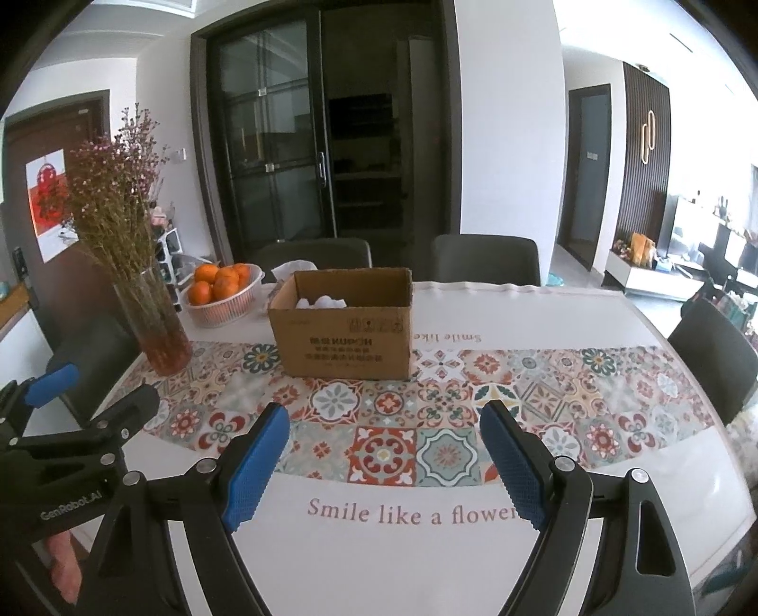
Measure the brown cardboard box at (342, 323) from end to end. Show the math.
Actual size: about 22.8 cm
Opposite edges: (270, 322), (410, 324)
Size in pixels = sqrt((410 - 270)^2 + (324 - 322)^2) = 140 px
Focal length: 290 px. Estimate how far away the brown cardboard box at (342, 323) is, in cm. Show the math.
Distance from the camera = focal length * actual size / size in pixels = 290 * 22.8 / 140 = 47.2 cm
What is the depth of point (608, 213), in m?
2.09
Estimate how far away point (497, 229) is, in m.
1.50
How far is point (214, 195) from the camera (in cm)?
153.1
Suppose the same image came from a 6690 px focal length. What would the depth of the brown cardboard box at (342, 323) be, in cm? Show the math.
Distance from the camera = focal length * actual size / size in pixels = 6690 * 22.8 / 140 = 1089.5 cm
